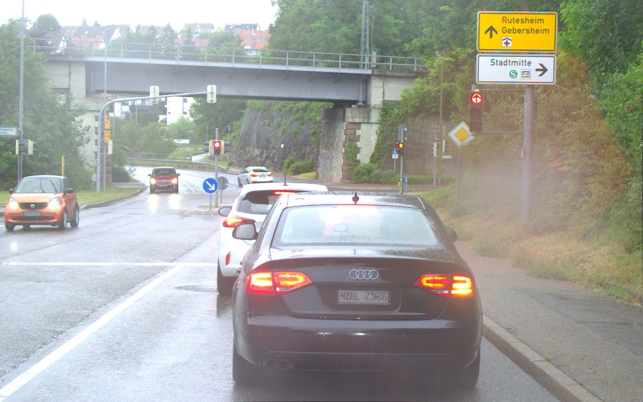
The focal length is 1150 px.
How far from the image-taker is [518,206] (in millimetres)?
26653

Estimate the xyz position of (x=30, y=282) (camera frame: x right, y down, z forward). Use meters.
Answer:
(-4.07, 1.21, 16.19)

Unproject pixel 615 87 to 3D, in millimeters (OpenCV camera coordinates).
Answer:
(5882, -2150, 22818)

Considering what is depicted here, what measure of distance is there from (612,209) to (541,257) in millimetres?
1821

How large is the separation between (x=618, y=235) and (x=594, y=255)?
1.16m

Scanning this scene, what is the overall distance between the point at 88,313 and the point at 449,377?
5.99 m

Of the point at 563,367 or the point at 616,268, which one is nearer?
the point at 563,367

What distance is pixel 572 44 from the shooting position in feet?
85.5

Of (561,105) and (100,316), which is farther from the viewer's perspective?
(561,105)

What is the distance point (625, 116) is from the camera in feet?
65.2

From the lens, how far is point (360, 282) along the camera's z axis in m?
7.44

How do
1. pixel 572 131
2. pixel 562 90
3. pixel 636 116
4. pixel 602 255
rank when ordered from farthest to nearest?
pixel 562 90 → pixel 572 131 → pixel 636 116 → pixel 602 255

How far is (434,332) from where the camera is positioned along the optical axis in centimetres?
741

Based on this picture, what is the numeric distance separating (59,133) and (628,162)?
5038 centimetres

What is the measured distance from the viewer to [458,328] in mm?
7455

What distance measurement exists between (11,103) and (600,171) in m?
51.8

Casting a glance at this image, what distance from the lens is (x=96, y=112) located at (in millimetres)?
68582

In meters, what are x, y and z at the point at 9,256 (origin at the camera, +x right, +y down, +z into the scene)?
(-5.80, 1.11, 21.46)

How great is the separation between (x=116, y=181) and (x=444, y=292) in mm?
66028

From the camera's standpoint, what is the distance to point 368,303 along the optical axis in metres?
7.42

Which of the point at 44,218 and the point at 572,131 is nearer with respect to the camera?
the point at 572,131

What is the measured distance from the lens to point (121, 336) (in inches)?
424

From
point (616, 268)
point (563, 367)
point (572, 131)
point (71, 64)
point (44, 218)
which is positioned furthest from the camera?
point (71, 64)
